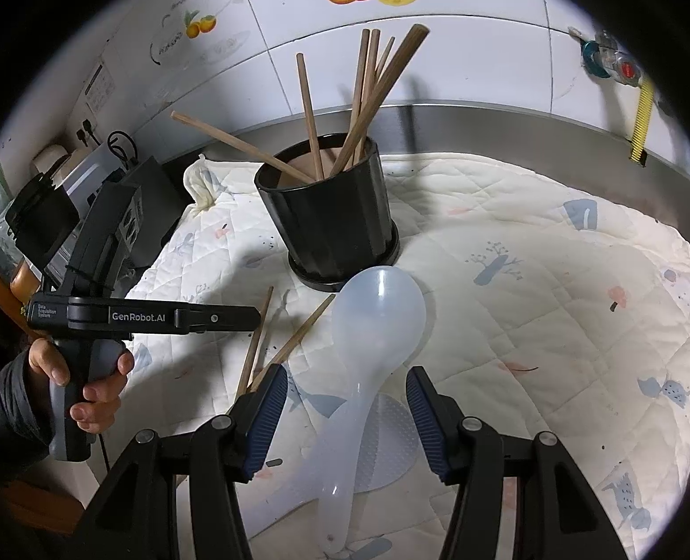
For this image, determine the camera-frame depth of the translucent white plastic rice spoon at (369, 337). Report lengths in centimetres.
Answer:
Around 21.1 centimetres.
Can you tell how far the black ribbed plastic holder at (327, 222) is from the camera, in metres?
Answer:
Around 0.195 metres.
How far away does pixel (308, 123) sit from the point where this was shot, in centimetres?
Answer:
Around 22.1 centimetres.
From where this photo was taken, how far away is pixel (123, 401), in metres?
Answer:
Around 0.223 metres.
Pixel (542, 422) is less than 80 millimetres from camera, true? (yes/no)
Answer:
No.
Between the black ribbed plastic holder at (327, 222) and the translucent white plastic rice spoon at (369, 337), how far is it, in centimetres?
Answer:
Around 9.4 centimetres.
